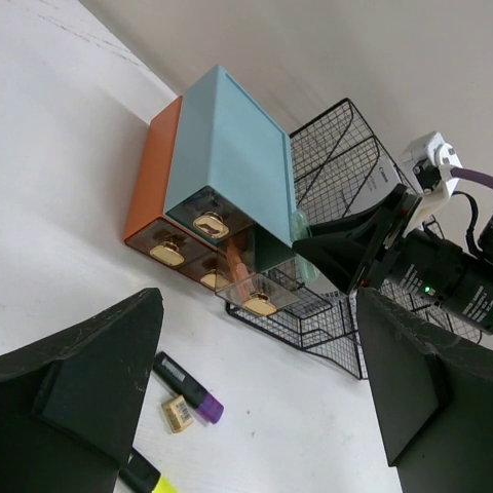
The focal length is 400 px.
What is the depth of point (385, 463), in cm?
77.4
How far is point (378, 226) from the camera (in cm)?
34.7
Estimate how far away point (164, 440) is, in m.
0.412
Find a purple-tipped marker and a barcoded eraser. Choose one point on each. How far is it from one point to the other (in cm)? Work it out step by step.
Purple-tipped marker: at (183, 384), depth ≈ 44.4 cm
Barcoded eraser: at (177, 411), depth ≈ 42.5 cm
Offset in the image plane ≈ 2.3 cm
Depth offset = 44.4 - 42.5 = 1.9 cm
Total distance = sqrt(offset in the image plane^2 + depth offset^2) = sqrt(2.3^2 + 1.9^2) = 3.0 cm
